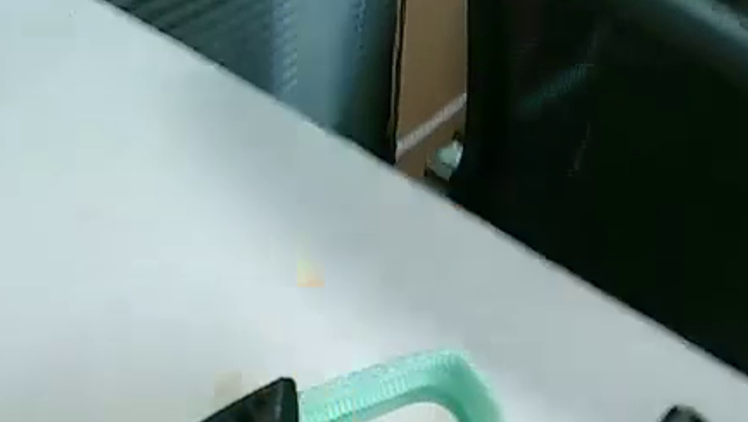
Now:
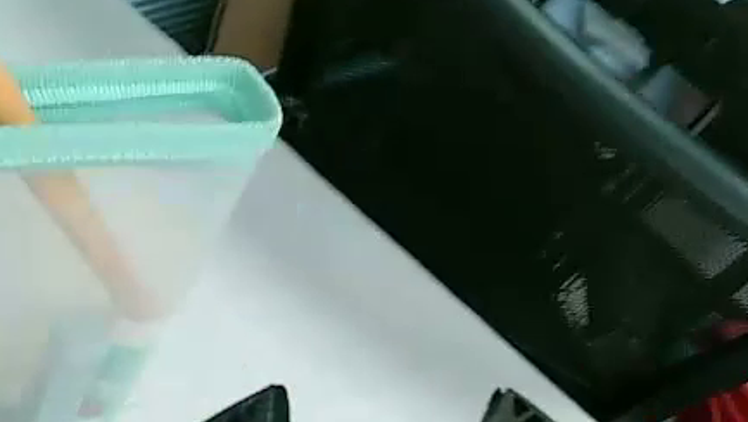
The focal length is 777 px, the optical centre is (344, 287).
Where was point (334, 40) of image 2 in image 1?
[522, 90]
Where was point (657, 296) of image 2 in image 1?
out of view
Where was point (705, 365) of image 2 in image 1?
out of view
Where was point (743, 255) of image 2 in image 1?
out of view
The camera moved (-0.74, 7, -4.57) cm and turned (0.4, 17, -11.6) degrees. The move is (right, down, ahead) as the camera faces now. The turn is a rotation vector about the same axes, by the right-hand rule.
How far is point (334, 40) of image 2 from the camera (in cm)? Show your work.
Same point in image 1: (522, 90)
Lens distortion: small
Corrected for the turn = (522, 90) rotated by (-0.4, -17, 11.6) degrees = (324, 117)
Parallax in y = 117 − 40 = 77 px
Pixels from centre = 117 − 287 = -170 px
Depth = (focal length × move down − pixels from centre × move ahead) / parallax = (777 × 7 − (-170) × (-4.57)) / 77 = (5439 − 776.9) / 77 = 4662.1 / 77 = 60.5 cm
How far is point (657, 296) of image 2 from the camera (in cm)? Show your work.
Same point in image 1: out of view, so can't triangulate
Estimated depth ≈ 51.1 cm
